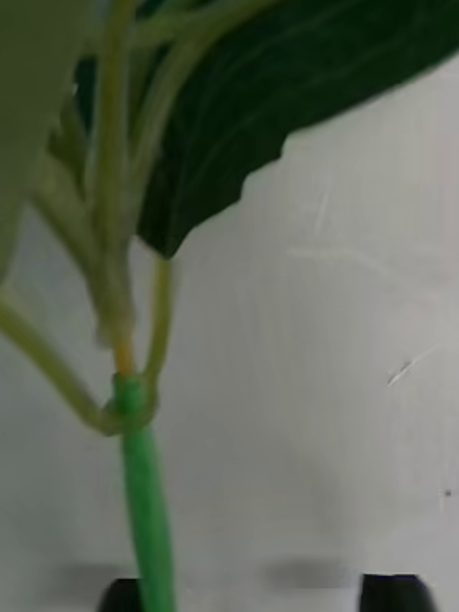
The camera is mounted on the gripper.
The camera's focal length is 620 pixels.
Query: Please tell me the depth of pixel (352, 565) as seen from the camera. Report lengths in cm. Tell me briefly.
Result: 11 cm.
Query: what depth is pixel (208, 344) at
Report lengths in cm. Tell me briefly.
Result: I'd say 11 cm.
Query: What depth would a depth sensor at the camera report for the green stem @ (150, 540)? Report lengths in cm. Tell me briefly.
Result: The camera is 11 cm from the green stem @ (150, 540).
